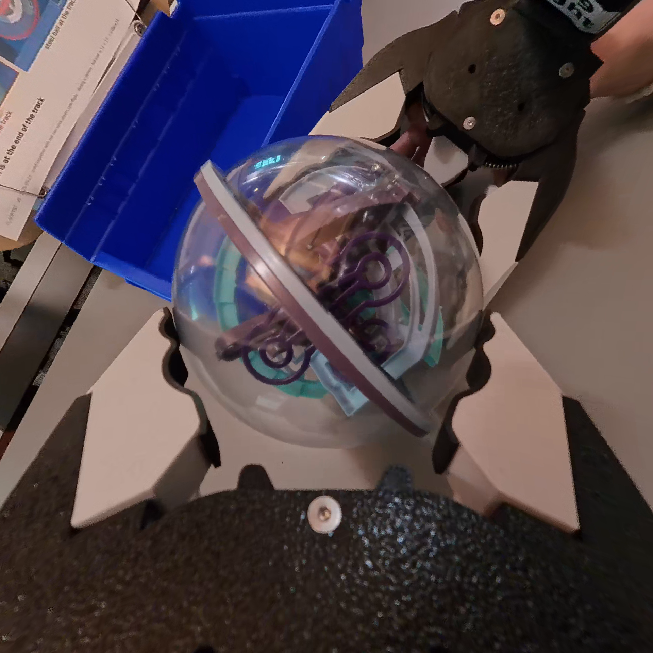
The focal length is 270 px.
the maze ball at x=327, y=282 observed depth:
9.1 centimetres
the open blue plastic bin at x=198, y=116 observed depth:
33.3 centimetres
the table at x=583, y=247 observed depth:
20.4 centimetres
point x=385, y=405 observed depth:
8.4 centimetres
point x=566, y=24 observed depth:
12.2 centimetres
point x=284, y=142 observed depth:
11.4 centimetres
depth reading for point x=289, y=467:
22.9 centimetres
depth to point x=190, y=20:
29.6 centimetres
